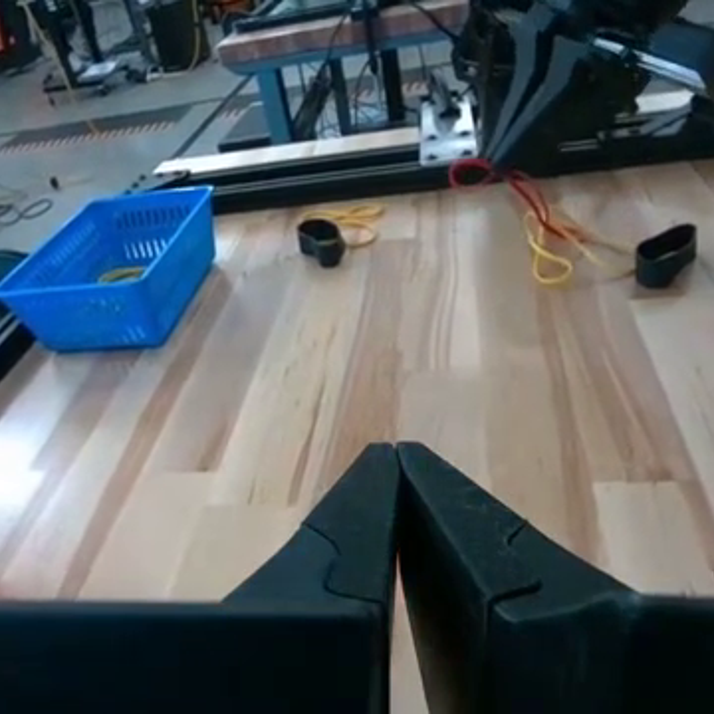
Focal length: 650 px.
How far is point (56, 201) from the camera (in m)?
3.373
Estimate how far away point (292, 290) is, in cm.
46.6
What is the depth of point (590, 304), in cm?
38.5
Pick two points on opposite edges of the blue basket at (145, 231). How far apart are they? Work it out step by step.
True size ≈ 14.3 cm
Opposite edges: (7, 276), (211, 264)
Apparent size = √((211 − 7)² + (276 − 264)²) = 204 px
